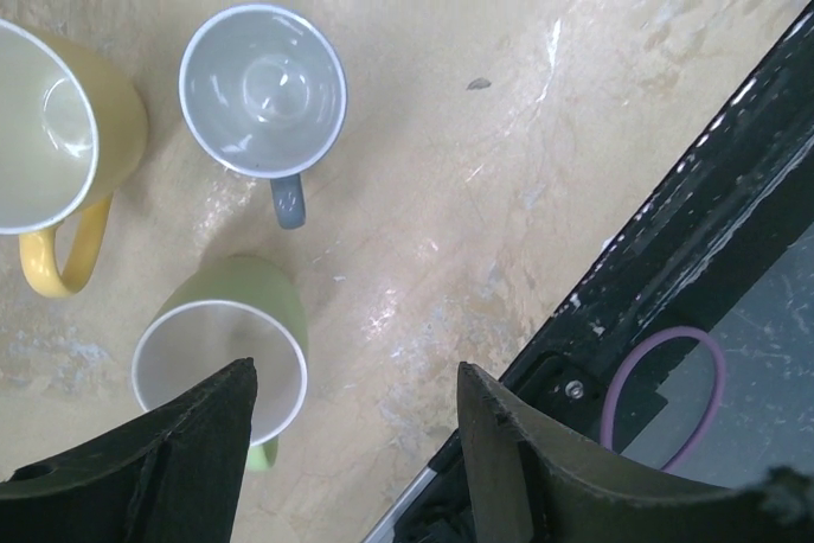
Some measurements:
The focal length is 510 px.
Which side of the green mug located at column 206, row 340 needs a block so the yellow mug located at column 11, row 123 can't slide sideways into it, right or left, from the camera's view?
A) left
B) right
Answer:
A) left
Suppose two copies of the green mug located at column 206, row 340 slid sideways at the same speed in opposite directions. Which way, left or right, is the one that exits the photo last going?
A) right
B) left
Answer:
A) right
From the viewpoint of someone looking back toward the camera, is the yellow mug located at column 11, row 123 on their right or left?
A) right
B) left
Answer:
A) right
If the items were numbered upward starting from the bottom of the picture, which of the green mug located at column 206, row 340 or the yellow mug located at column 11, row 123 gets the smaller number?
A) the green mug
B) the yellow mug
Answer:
A) the green mug
